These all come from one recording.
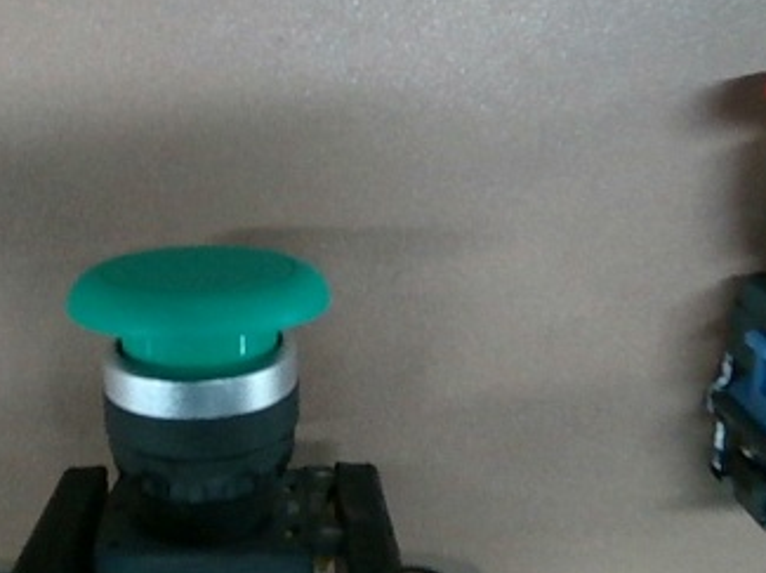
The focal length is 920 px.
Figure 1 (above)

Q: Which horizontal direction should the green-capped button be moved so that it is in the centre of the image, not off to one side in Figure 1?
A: right
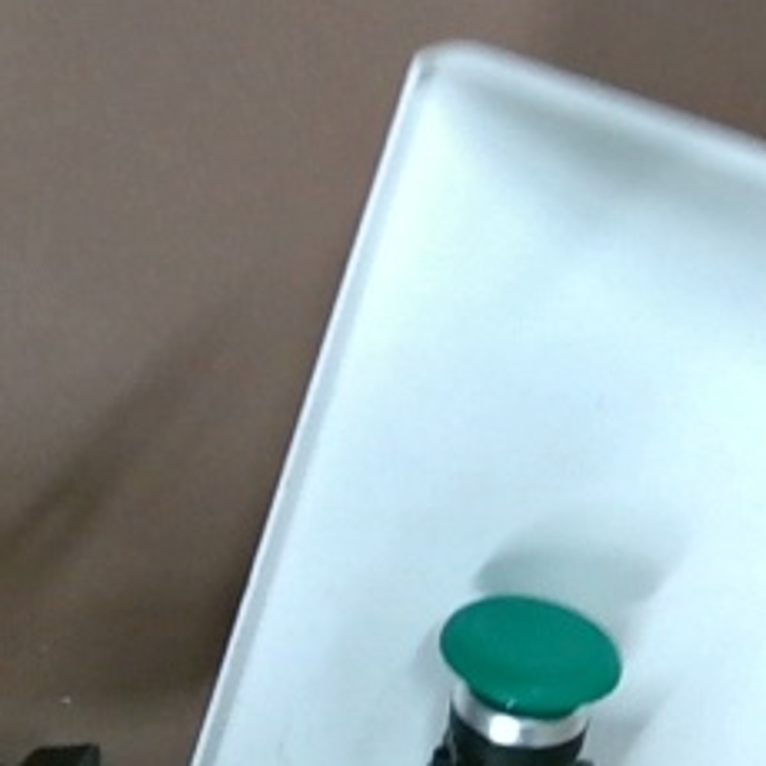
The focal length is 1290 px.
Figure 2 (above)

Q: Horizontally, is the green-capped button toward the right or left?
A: right
